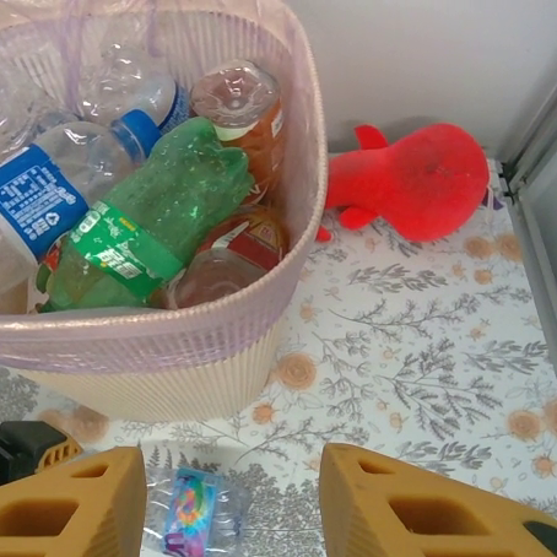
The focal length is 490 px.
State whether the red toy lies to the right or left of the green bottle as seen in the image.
right
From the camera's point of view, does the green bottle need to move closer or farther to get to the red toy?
farther
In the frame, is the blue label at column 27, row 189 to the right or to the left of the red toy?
left
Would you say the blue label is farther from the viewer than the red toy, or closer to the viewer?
closer
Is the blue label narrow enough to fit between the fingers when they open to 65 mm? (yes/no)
yes
